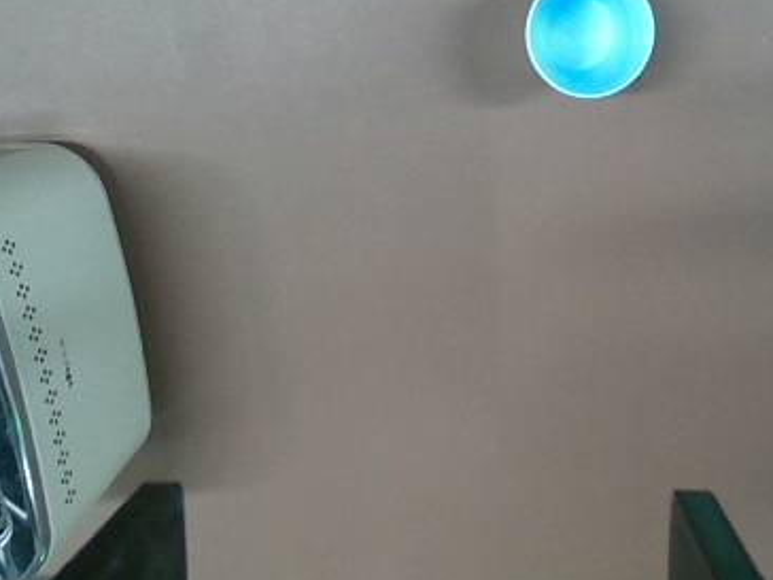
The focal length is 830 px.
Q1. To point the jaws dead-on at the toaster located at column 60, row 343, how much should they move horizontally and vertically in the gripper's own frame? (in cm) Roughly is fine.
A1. left: 24 centimetres; down: 4 centimetres

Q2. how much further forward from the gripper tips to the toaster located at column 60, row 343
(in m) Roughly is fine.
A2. around 0.33 metres

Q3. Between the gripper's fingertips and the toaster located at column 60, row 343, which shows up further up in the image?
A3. the toaster located at column 60, row 343

